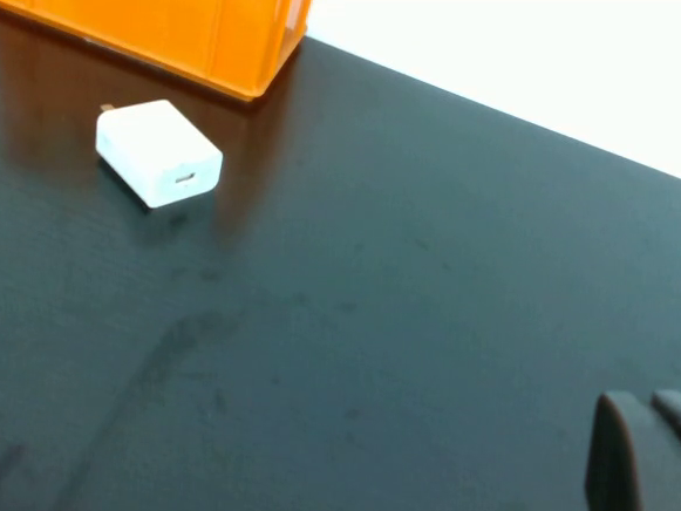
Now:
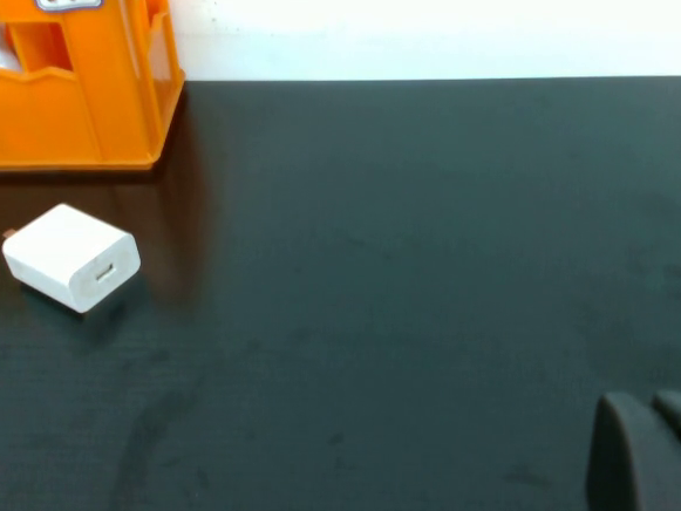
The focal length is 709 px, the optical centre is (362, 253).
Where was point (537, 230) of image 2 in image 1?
[591, 297]
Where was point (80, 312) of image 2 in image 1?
[149, 206]
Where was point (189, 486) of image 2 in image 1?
[204, 405]
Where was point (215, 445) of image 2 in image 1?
[238, 376]
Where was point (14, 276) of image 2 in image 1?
[97, 149]
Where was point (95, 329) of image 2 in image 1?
[157, 228]
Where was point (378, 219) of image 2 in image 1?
[445, 229]
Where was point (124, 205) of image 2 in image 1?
[215, 125]
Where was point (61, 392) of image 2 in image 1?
[110, 271]
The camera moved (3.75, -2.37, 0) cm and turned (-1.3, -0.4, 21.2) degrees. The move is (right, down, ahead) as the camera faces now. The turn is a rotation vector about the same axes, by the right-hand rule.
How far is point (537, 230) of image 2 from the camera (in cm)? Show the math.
In image 1: (591, 297)
Lens distortion: small
Corrected for the turn = (591, 297) rotated by (1.3, 0.4, -21.2) degrees = (594, 194)
Parallax in x = 594 − 537 = 57 px
Pixels from centre = 594 − 362 = 232 px
Depth = (focal length × move right − pixels from centre × move ahead) / parallax = (709 × 3.75 − 232 × 0) / 57 = (2658.75 − 0) / 57 = 2658.75 / 57 = 46.6 cm
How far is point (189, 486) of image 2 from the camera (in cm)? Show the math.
In image 1: (204, 405)
Lens distortion: small
Corrected for the turn = (204, 405) rotated by (1.3, 0.4, -21.2) degrees = (272, 434)
Parallax in x = 272 − 189 = 83 px
Pixels from centre = 272 − 362 = -90 px
Depth = (focal length × move right − pixels from centre × move ahead) / parallax = (709 × 3.75 − (-90) × 0) / 83 = (2658.75 − 0) / 83 = 2658.75 / 83 = 32.0 cm
